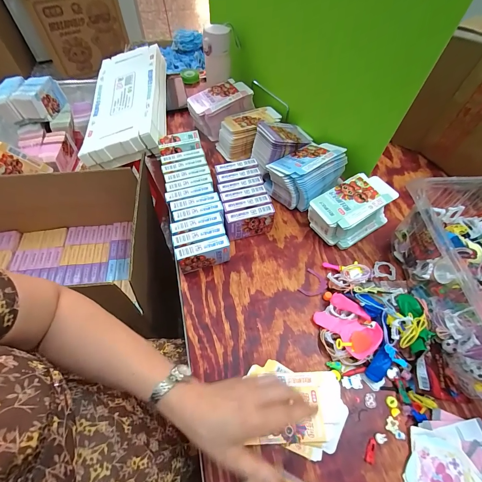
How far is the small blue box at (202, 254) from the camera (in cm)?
48.4
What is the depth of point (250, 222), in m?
0.51
